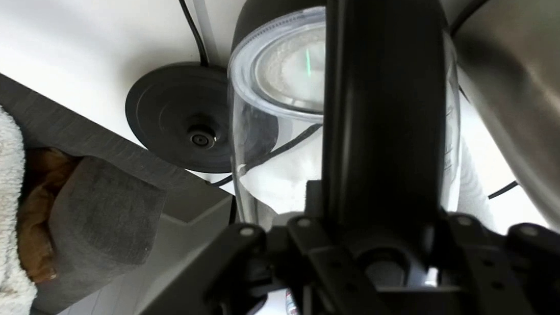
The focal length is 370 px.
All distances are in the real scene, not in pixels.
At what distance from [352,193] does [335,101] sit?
0.108 ft

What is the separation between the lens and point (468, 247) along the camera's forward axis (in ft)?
0.33

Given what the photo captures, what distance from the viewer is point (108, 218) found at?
93.0 centimetres

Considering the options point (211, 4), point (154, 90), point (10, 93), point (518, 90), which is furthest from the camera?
point (10, 93)

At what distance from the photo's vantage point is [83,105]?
386 mm

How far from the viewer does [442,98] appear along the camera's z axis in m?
0.13

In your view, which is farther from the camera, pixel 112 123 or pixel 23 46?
pixel 112 123

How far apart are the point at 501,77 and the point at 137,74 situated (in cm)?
29.8

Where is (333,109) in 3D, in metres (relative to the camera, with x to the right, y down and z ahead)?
(0.019, -0.017, 0.132)

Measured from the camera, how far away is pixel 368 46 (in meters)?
0.13

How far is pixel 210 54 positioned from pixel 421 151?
0.25m

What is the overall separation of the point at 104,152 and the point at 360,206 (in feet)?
3.04

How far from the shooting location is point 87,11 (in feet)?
1.01

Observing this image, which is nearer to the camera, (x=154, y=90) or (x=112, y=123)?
(x=154, y=90)

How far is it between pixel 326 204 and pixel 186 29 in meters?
0.24

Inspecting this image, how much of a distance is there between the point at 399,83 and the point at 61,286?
116.7cm

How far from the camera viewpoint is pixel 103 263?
0.93 metres

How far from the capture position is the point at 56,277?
97.8 centimetres

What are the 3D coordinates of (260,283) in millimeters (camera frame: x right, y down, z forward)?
(-6, 40, 118)

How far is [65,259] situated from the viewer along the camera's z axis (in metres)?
0.94

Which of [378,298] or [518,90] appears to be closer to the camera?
[378,298]

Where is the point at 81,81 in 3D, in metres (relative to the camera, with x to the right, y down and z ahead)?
(-0.186, -0.072, 0.362)

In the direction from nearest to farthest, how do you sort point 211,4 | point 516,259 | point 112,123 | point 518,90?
point 516,259 < point 518,90 < point 211,4 < point 112,123
